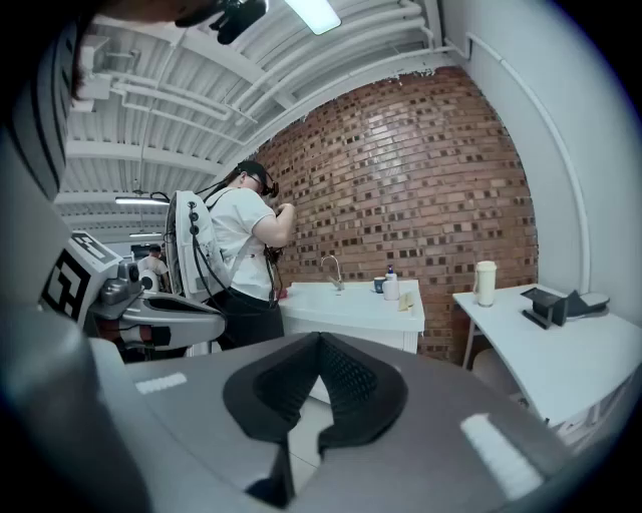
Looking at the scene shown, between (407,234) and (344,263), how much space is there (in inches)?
18.59

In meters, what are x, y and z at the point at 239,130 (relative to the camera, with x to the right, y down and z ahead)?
(-1.156, -1.756, 1.601)

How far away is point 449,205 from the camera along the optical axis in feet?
2.340

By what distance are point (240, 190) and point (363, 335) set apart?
2.571 ft

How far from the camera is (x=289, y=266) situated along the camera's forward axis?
138.4cm

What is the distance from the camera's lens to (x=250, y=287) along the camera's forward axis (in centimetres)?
54.5

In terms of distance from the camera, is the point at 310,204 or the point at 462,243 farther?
the point at 310,204

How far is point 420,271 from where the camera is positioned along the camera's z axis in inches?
32.85

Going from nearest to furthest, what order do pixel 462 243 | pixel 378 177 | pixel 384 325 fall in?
1. pixel 384 325
2. pixel 462 243
3. pixel 378 177

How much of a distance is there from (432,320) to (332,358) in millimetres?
1058

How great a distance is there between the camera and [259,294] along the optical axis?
22.19 inches

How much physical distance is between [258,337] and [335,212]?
93.2 cm

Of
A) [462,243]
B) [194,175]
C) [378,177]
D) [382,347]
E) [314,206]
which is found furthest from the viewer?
[194,175]

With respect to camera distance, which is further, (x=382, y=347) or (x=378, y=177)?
(x=378, y=177)

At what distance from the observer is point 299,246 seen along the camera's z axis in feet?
4.283

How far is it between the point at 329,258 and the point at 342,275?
16.5 centimetres

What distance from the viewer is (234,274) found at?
1.740 ft

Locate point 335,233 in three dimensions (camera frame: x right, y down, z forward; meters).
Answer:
(0.101, -0.165, 1.118)

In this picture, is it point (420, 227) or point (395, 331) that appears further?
point (420, 227)

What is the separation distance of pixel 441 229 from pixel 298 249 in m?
1.076

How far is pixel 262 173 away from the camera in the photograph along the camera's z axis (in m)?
0.730

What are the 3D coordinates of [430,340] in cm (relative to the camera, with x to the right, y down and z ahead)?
(72.3, 56.0, 80.3)

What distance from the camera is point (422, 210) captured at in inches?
31.54
